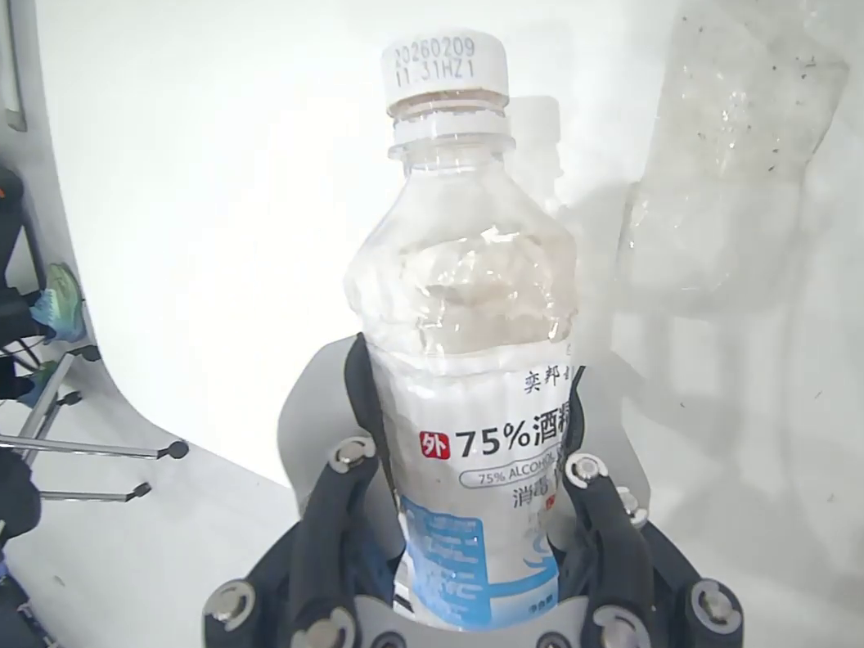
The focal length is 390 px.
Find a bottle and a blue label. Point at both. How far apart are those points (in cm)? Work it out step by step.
Bottle: at (462, 292), depth ≈ 8.3 cm
Blue label: at (452, 587), depth ≈ 11.5 cm
Offset across the image ≈ 8.1 cm
Depth offset = 11.5 - 8.3 = 3.2 cm
Straight-line distance = √(offset across the image² + depth offset²) = √(8.1² + 3.2²) = 8.7 cm
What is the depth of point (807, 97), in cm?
9.6
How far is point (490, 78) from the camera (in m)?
0.081
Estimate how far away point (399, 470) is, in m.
0.109
